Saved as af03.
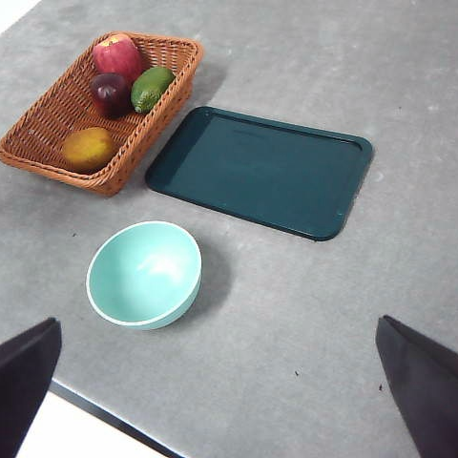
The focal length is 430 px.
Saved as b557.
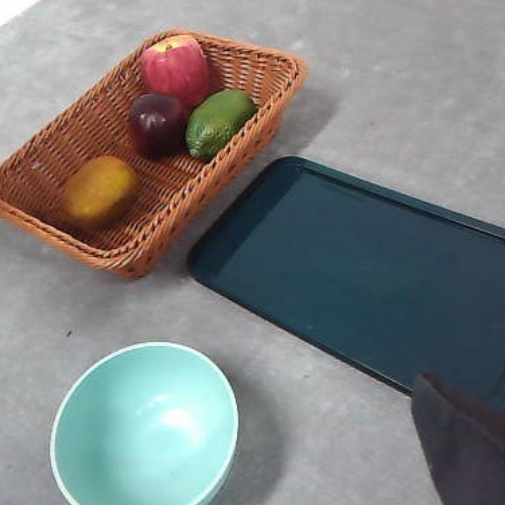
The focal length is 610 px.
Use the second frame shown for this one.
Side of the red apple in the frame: left.
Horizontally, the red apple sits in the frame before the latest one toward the left.
